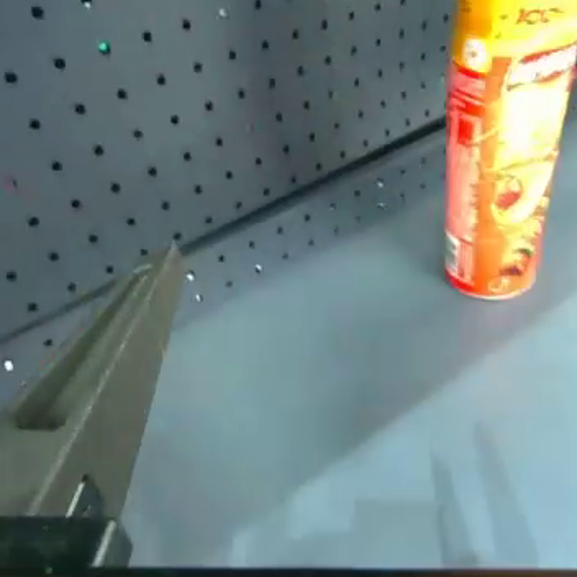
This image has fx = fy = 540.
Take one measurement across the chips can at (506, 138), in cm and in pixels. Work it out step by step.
Actual span ≈ 6.5 cm
Opposite edges: (448, 130), (558, 146)
Span in the image = √((558 - 448)² + (146 - 130)²) = 111 px
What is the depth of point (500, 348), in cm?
35.4
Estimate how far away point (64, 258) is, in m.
0.31
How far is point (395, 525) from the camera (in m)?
0.27
